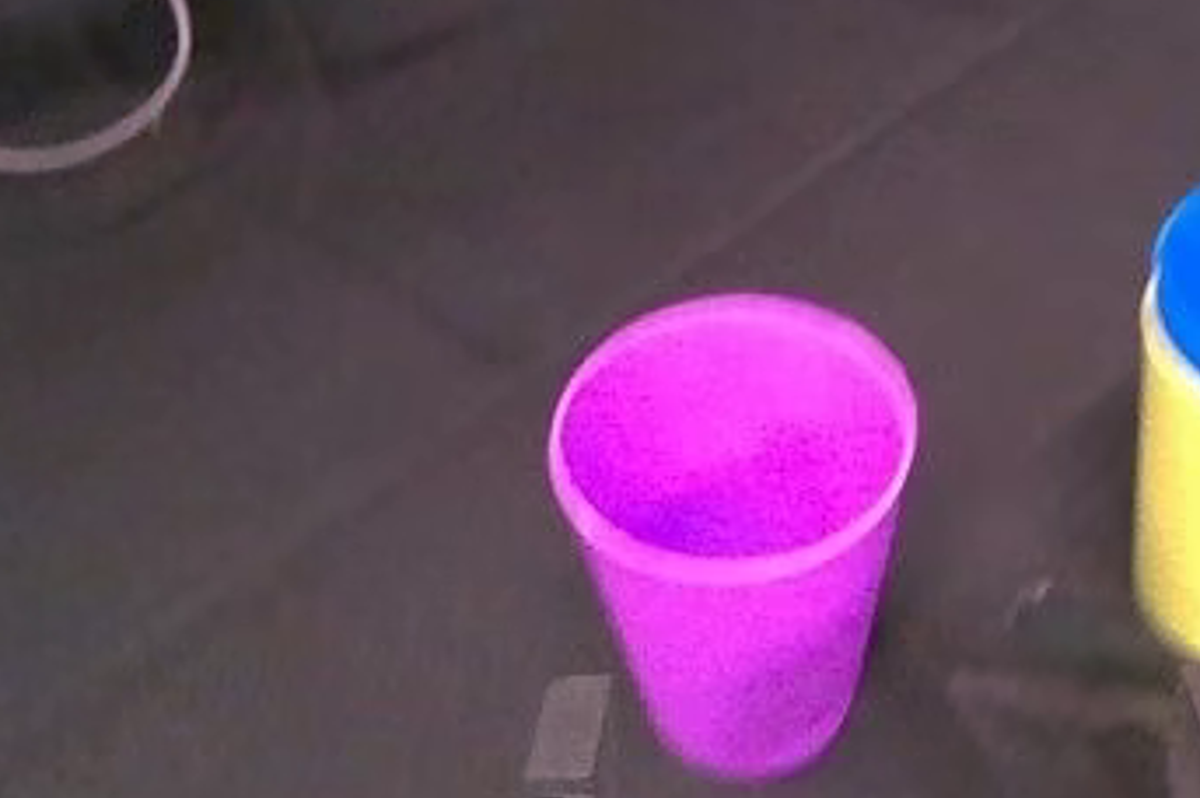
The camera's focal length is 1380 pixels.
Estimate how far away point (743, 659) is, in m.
0.238
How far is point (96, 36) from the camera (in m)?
0.495
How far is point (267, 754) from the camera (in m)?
0.285
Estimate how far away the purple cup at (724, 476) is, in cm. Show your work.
Physical size ≈ 9.1 cm
Edges: (661, 737), (769, 295)
Apparent size = √((769 - 661)² + (737 - 295)²) = 455 px
Depth = focal length × physical size / apparent size = 1380 × 9.1 / 455 = 27.6 cm
